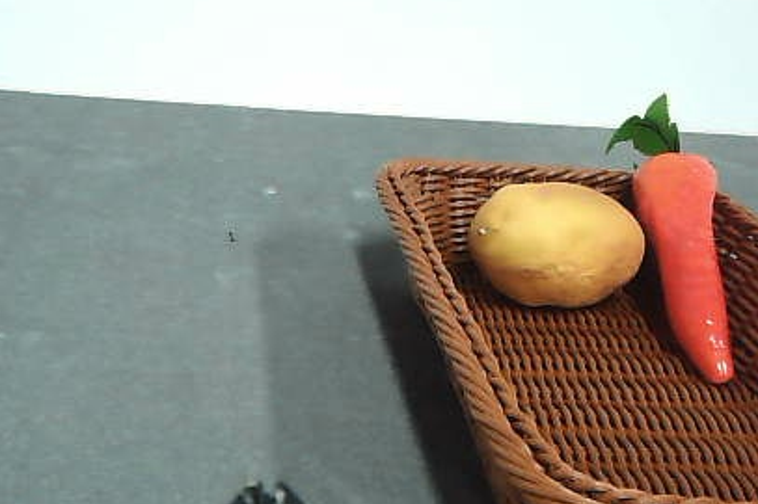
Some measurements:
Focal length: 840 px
Which edge of the image, right or left, should be trimmed inward to remove the tan potato while keeping the carrot?
Left.
Splitting the image with a vertical line between the tan potato and the carrot, is the carrot in the left or right part?
Right.
